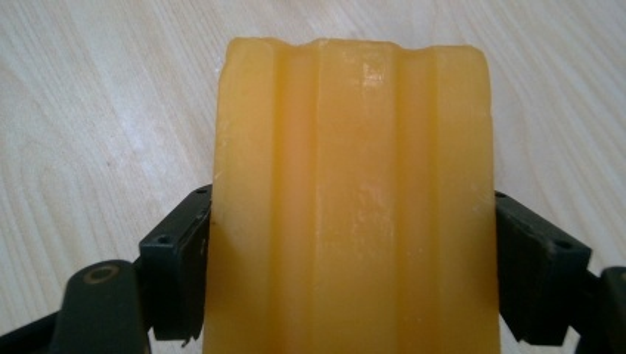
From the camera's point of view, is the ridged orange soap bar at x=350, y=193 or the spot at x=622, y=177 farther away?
The spot at x=622, y=177
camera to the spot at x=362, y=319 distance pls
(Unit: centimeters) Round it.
7 cm
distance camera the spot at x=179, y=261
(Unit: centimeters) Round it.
6 cm
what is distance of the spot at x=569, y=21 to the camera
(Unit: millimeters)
154 mm
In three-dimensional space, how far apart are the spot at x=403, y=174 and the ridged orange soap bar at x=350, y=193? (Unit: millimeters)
13 mm
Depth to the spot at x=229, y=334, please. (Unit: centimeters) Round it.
7 cm
